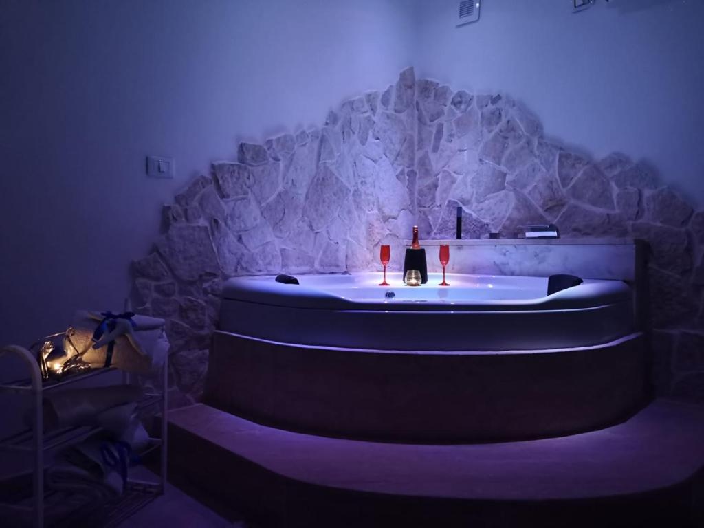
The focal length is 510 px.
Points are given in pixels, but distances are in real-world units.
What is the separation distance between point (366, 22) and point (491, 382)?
2499 mm

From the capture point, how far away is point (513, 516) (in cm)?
123

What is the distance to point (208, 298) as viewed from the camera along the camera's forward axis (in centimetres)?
229

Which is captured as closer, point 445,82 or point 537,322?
point 537,322

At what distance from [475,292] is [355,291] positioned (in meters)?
0.64

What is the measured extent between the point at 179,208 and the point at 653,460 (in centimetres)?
196

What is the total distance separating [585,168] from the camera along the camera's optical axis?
9.03ft

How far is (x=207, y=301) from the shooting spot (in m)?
2.29

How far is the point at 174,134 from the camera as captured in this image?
2.20 meters

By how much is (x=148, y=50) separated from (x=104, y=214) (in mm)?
715

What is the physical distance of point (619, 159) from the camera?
2619mm

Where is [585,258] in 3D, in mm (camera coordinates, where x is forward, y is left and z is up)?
(2521, -1157, 26)

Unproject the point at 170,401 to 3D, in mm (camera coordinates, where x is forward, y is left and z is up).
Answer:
(2156, 768, -581)

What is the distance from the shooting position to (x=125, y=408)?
1558mm

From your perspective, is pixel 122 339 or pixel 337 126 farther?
pixel 337 126

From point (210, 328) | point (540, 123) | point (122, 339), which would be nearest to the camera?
point (122, 339)

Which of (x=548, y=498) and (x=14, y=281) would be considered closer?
(x=548, y=498)

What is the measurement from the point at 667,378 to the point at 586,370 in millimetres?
968

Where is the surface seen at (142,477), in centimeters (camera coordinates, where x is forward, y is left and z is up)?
(187, 77, -79)

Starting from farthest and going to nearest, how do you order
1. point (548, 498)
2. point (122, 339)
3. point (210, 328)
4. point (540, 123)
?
point (540, 123)
point (210, 328)
point (122, 339)
point (548, 498)

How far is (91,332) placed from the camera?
1507 mm

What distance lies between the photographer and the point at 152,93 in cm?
212

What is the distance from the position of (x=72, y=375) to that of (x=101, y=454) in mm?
250
